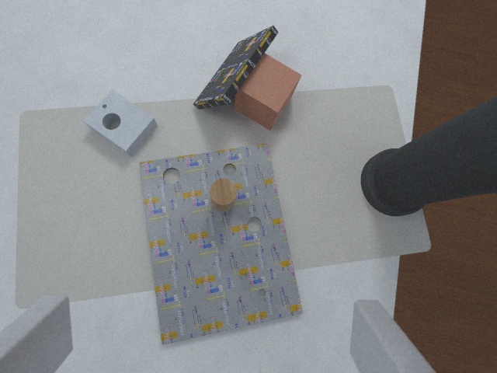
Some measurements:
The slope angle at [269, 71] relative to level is 0 degrees.
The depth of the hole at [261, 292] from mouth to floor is 4 millimeters.
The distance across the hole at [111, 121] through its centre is 22 millimeters.
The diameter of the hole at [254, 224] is 19 millimeters.
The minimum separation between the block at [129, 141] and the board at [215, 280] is 15 millimeters.
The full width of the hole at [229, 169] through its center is 17 millimeters.
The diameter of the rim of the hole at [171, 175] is 21 millimeters.
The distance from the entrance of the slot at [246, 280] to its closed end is 3 millimeters.
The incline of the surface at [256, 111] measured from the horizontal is 90 degrees.
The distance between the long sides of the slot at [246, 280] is 9 millimeters.
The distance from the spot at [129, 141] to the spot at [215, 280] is 197 millimeters.
